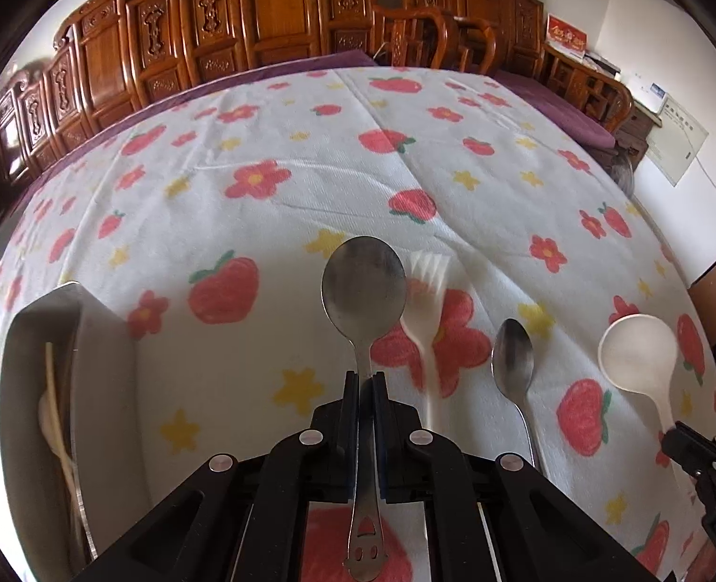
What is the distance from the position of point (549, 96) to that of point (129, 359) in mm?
1258

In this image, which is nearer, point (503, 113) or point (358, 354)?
point (358, 354)

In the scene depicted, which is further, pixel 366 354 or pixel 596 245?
pixel 596 245

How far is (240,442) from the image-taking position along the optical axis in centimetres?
12.2

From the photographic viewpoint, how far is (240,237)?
18.9 cm

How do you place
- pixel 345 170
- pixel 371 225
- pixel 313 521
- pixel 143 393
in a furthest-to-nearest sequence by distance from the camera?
pixel 345 170 → pixel 371 225 → pixel 143 393 → pixel 313 521

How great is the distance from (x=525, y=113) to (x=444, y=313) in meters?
0.408

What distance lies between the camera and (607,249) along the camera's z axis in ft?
0.647

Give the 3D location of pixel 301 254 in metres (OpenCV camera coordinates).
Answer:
(-0.036, -0.023, 0.181)

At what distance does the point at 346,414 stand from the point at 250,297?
10.3 cm

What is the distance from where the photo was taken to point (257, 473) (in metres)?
0.067

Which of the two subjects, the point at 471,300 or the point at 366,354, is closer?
the point at 366,354

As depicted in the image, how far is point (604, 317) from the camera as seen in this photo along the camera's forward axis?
0.160 meters

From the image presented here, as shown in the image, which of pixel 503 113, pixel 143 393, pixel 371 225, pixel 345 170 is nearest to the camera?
pixel 143 393

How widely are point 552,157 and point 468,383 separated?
1.021 ft

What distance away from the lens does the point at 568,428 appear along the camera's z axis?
12.2cm

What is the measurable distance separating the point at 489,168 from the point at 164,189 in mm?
312

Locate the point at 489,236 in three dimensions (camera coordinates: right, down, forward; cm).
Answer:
(9.4, -4.0, 19.3)

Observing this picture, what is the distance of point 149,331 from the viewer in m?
0.151

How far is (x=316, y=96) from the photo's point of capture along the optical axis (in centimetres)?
32.0

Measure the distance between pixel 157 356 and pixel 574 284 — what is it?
28.9cm

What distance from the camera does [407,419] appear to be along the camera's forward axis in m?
0.088

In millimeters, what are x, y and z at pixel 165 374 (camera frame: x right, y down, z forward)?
(-112, 47, 138)
